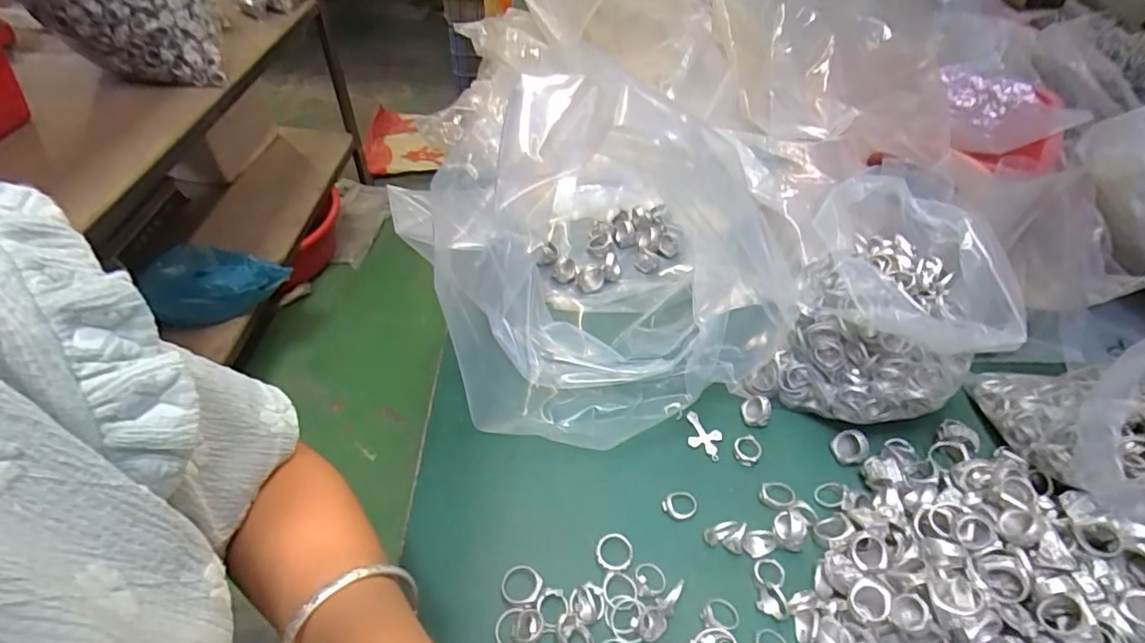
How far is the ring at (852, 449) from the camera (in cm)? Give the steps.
Edges: (829, 447), (870, 447)
Physical size: about 3.3 cm
Size in pixels = 870 - 829 = 41 px
Focal length: about 560 px
Distance from the camera = focal length * physical size / size in pixels = 560 * 3.3 / 41 = 45.1 cm
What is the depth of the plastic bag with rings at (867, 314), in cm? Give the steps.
Edges: (947, 201), (853, 424)
Physical size: about 19.4 cm
Size in pixels = sqrt((947 - 853)^2 + (424 - 201)^2) = 242 px
Distance from the camera = focal length * physical size / size in pixels = 560 * 19.4 / 242 = 44.9 cm
